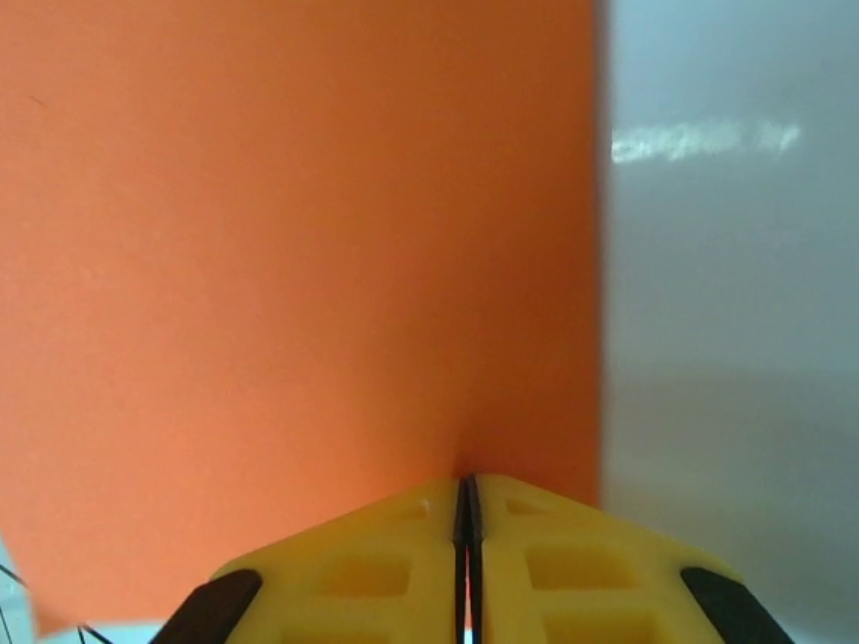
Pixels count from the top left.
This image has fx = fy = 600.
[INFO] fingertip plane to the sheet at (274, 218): 27 mm
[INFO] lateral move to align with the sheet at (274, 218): 32 mm left
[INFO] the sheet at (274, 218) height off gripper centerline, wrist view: 37 mm up
